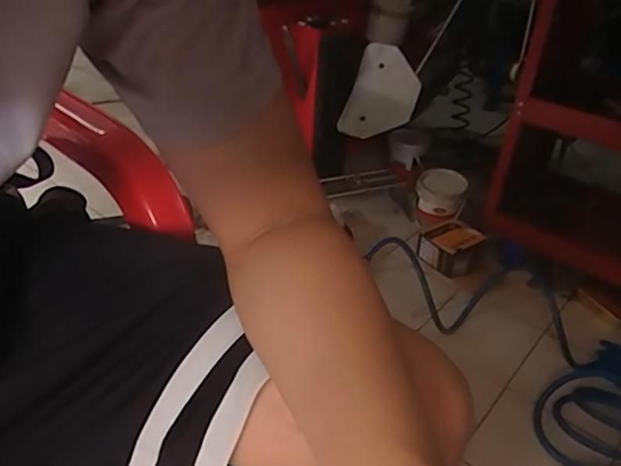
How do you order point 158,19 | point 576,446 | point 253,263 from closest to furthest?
point 158,19
point 253,263
point 576,446

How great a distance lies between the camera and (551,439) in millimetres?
896

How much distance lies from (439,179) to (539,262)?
12.05 inches

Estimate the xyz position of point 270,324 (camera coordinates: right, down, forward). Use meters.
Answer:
(-0.022, 0.051, 0.299)

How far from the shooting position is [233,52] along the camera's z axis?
278 mm

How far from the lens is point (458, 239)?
1.22 m

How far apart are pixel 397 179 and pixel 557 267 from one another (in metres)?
0.45

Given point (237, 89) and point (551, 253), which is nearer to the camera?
point (237, 89)

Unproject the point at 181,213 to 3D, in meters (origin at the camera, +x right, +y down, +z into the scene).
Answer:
(-0.114, -0.018, 0.480)

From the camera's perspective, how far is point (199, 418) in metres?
0.34

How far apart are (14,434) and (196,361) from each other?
0.13 metres

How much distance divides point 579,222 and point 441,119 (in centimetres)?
48.1

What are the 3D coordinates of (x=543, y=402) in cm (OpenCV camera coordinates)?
(41.6, 30.1, 95.9)

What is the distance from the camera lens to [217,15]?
10.37 inches

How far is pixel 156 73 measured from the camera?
10.57 inches

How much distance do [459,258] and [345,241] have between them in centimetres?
91.3

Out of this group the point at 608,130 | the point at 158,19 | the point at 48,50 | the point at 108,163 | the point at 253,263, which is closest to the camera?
the point at 48,50

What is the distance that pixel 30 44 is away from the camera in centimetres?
22.3

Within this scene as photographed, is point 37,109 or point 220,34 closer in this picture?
point 37,109

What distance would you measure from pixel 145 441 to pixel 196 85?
23.4cm

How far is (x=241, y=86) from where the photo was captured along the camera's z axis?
288mm

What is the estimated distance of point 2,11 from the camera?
0.22 metres

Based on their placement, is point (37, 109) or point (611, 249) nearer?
point (37, 109)
